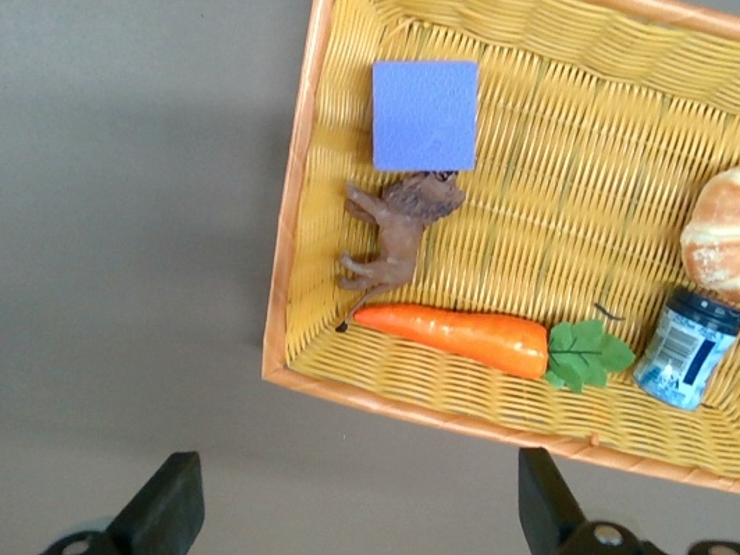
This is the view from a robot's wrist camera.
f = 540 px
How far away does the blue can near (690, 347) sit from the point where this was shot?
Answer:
Approx. 35.3 centimeters.
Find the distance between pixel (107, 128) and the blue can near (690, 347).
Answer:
Approx. 43.3 centimeters.
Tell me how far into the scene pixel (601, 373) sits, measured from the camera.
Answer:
Approx. 35.9 centimeters.
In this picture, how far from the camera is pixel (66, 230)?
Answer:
Approx. 41.2 centimeters.
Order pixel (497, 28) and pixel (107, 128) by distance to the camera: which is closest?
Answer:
Pixel (497, 28).
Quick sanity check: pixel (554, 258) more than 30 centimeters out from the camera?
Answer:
Yep.
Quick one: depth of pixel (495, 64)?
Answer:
Approx. 34.8 centimeters.
